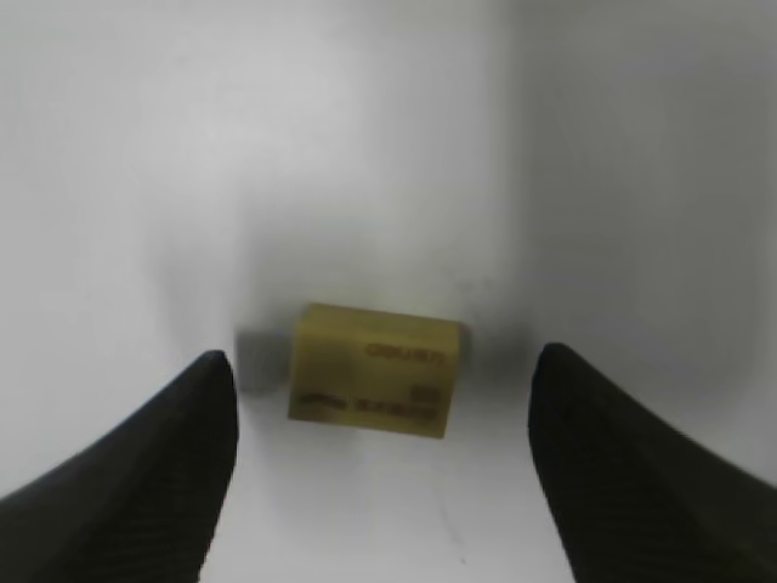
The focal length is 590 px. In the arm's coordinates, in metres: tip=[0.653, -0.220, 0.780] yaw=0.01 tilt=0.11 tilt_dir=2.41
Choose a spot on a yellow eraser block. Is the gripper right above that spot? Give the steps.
Yellow eraser block: pixel (368, 369)
Where the gripper would land: (385, 394)
Offset right in the picture: about -0.003 m
Offset up in the picture: about 0.010 m
Picture right, in the arm's axes = (cos(yaw), sin(yaw)) = (cos(0.01), sin(0.01)) = (1.000, 0.010)
Picture up, in the arm's axes = (-sin(yaw), cos(yaw)) = (-0.010, 1.000)
Move = offset right * picture right + offset up * picture up = -0.003 * (1.000, 0.010) + 0.010 * (-0.010, 1.000) = (-0.003, 0.010) m
New position = tip + move = (0.653, -0.220) + (-0.003, 0.010) = (0.650, -0.210) m
Length of the move = sqrt((-0.003)^2 + 0.010^2) = 0.010 m
Lined up (within 0.02 m)? 0.010 < 0.02, so yes
